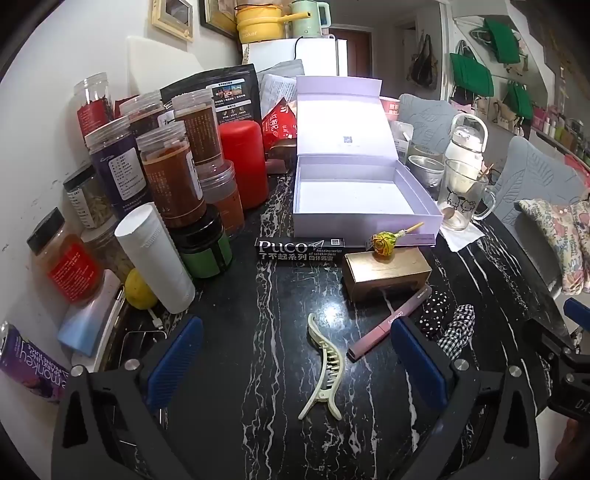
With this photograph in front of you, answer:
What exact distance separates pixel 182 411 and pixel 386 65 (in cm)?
387.1

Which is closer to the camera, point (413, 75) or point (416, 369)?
point (416, 369)

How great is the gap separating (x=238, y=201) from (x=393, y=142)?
370 mm

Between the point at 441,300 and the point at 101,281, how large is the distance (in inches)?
15.90

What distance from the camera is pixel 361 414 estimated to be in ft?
0.520

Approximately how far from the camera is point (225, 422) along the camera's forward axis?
158 millimetres

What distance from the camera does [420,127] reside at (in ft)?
2.367

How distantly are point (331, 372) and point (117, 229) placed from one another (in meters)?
0.249

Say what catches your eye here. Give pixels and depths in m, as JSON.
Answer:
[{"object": "open lavender cardboard box", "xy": [364, 195], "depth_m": 0.417}, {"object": "black marbled counter", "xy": [258, 313], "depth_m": 0.248}]

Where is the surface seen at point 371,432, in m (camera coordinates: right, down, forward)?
(0.069, 0.161, 0.144)

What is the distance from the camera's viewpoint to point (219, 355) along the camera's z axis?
0.692 ft

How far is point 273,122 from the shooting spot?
1.590ft

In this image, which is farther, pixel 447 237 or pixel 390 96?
pixel 390 96

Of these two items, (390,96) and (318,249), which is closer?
(318,249)

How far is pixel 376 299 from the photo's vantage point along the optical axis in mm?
252

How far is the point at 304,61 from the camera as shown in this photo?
0.801 metres

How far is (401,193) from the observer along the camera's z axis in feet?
1.387

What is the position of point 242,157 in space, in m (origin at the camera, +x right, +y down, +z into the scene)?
(-0.082, -0.149, 0.338)
